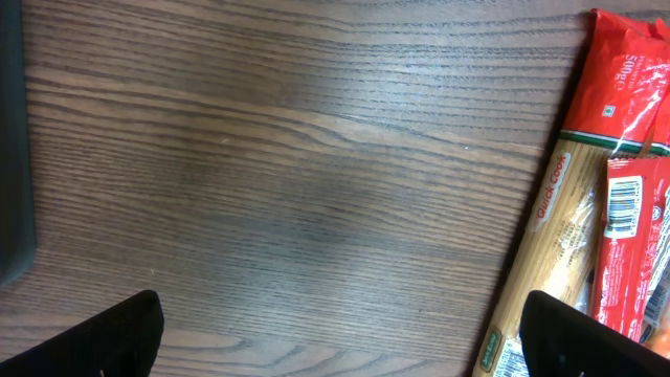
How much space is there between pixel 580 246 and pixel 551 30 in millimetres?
124

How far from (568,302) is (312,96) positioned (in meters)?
0.20

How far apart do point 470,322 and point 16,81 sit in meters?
0.32

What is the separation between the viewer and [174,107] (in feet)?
0.64

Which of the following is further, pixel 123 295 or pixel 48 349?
pixel 123 295

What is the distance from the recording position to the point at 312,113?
199mm

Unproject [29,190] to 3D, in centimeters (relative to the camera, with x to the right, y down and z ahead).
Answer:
(-18.7, 0.0, 20.5)

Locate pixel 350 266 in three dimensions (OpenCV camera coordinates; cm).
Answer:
(0.9, 5.1, 22.7)

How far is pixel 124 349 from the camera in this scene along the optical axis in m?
0.08

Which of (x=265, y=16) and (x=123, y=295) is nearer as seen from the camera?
(x=265, y=16)

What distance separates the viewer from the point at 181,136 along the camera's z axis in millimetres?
201

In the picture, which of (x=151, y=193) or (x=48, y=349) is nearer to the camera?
(x=48, y=349)

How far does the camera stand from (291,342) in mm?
242

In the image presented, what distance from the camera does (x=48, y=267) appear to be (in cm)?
22.1

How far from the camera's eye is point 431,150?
0.679 feet

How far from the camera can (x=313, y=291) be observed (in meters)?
0.23

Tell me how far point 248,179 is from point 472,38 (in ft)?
0.51

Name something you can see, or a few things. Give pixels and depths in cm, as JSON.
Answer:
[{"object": "barcode", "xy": [624, 205], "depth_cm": 17.3}]
